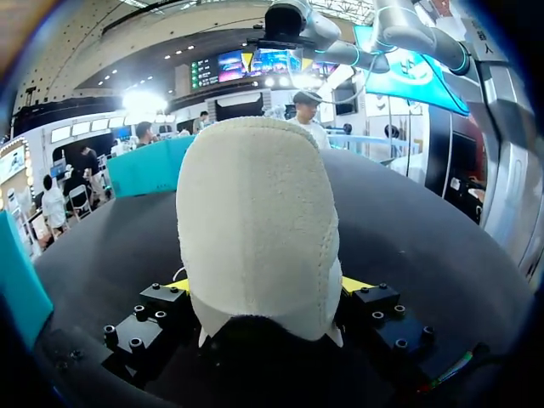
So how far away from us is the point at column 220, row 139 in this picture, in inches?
2.1

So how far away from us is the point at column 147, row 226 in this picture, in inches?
10.1

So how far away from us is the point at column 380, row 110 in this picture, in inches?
124.6

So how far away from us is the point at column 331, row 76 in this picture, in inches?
170.4

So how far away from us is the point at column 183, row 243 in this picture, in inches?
2.4

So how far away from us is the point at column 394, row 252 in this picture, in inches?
6.3

